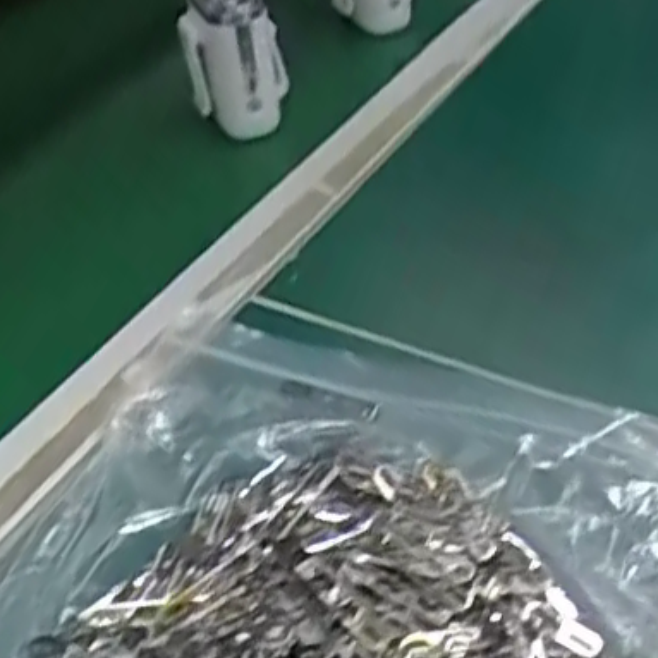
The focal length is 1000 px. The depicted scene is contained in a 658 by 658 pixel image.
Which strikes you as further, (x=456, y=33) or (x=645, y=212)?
(x=645, y=212)

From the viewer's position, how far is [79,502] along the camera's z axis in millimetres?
392

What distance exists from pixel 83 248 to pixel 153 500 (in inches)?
18.07

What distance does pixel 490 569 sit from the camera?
35.7cm

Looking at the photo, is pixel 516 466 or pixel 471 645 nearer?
pixel 471 645

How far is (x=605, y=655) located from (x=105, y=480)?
20.1cm

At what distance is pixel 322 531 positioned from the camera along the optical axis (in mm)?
375

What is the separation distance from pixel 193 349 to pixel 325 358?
0.202ft

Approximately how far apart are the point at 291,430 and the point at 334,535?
0.183 ft

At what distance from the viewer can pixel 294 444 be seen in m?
0.41

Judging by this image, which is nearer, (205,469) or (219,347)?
(205,469)

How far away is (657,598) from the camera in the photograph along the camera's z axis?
0.35m

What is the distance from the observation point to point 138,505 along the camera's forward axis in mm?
392

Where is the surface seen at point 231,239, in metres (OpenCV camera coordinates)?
(-0.051, -0.046, 0.520)

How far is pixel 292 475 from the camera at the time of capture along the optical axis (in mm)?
404

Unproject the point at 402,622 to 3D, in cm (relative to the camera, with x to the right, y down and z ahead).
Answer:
(2.6, 10.2, 34.3)

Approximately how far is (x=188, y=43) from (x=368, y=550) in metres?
0.38

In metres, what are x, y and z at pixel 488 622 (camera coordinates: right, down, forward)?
(0.055, 0.101, 0.341)

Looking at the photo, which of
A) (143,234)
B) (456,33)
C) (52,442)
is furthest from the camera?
(143,234)

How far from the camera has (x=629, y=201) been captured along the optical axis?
1037 mm

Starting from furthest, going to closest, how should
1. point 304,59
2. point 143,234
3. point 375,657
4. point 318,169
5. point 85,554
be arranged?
point 304,59 → point 143,234 → point 318,169 → point 85,554 → point 375,657

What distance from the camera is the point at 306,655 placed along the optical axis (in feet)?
1.09

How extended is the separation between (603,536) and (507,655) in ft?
0.21
